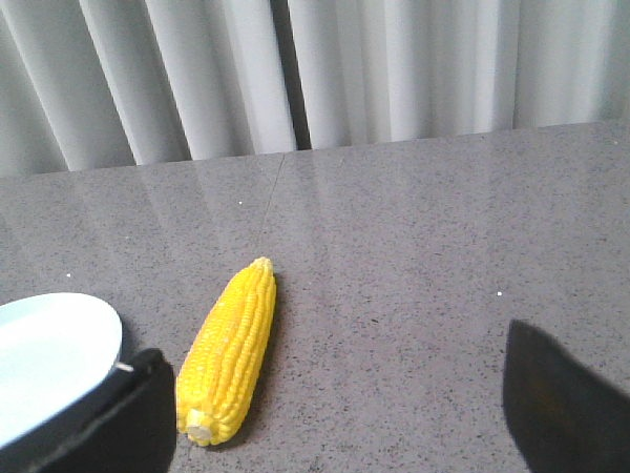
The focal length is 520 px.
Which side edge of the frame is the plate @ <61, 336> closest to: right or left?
Left
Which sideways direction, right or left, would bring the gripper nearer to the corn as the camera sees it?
Left
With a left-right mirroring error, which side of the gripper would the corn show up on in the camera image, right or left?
Right
